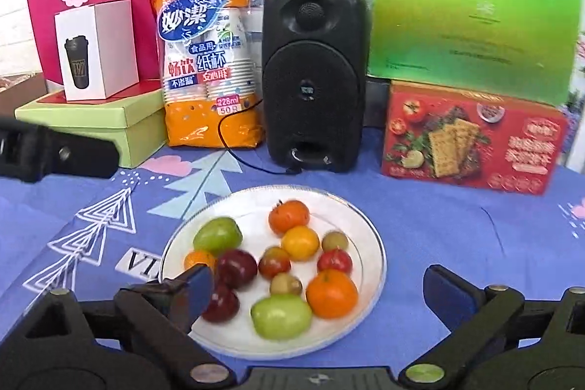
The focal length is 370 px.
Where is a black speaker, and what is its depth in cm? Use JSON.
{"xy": [314, 74], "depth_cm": 40.0}
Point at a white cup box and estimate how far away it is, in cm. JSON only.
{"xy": [96, 52], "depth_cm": 43.6}
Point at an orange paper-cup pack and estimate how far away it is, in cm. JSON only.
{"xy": [209, 53], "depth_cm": 45.9}
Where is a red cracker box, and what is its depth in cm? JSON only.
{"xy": [472, 142], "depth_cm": 40.4}
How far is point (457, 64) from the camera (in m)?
0.412
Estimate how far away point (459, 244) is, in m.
0.352
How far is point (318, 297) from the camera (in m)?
0.271
